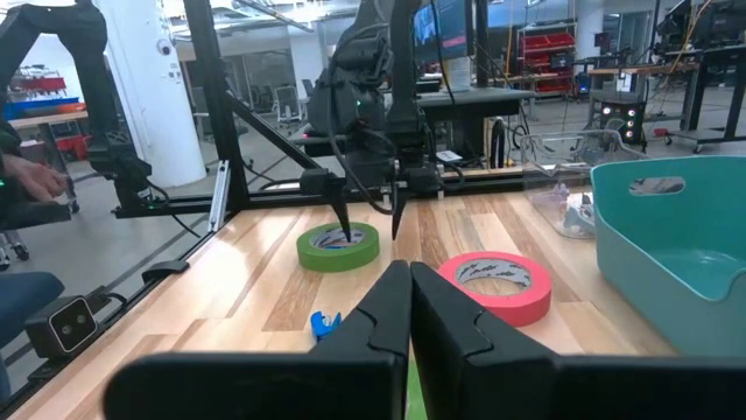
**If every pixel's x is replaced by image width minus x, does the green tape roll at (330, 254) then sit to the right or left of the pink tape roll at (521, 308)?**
right

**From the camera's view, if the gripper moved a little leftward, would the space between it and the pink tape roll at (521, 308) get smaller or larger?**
larger

